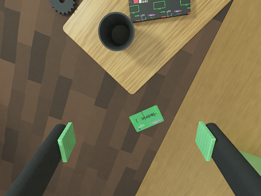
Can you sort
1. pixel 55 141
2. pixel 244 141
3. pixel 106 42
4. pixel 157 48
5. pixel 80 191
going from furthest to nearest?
pixel 244 141, pixel 80 191, pixel 157 48, pixel 106 42, pixel 55 141

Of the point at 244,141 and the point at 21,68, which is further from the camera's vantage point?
the point at 244,141

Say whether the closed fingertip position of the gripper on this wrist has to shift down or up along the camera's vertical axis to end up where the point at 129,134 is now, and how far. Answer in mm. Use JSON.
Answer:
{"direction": "down", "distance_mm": 86}

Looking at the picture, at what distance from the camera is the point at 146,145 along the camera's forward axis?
1.619 feet

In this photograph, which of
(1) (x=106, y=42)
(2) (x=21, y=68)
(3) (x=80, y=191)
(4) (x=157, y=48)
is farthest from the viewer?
(3) (x=80, y=191)

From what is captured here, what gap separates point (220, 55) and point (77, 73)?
107.1 centimetres

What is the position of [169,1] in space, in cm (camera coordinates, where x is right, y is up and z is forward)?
(8.3, 20.6, 35.0)

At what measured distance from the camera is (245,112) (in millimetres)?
1271

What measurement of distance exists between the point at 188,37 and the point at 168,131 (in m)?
1.054

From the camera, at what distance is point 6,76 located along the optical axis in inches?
17.30

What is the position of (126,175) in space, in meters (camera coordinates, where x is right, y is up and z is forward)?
(-0.012, -0.251, 0.532)

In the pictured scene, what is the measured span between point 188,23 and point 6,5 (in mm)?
430

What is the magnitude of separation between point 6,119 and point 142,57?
0.433m

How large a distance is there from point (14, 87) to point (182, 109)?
1106 mm

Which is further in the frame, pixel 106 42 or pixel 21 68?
pixel 21 68

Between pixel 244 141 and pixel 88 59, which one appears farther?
pixel 244 141

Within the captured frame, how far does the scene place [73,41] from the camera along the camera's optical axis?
1.332 ft

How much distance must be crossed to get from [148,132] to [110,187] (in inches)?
9.51

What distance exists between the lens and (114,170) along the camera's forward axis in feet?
1.728

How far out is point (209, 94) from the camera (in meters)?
1.234

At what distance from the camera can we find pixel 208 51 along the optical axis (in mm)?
1138

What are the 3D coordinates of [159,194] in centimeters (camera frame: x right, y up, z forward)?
(27.1, -91.2, 155.7)

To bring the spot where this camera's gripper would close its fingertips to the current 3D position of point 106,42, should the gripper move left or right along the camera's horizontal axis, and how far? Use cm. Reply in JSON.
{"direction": "left", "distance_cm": 5.2}

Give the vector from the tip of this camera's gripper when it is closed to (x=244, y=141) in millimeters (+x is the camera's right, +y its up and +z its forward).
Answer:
(936, -340, 1254)

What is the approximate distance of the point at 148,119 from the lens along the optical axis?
466 millimetres

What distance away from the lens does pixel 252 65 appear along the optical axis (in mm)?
1159

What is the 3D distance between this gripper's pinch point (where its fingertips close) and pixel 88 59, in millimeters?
359
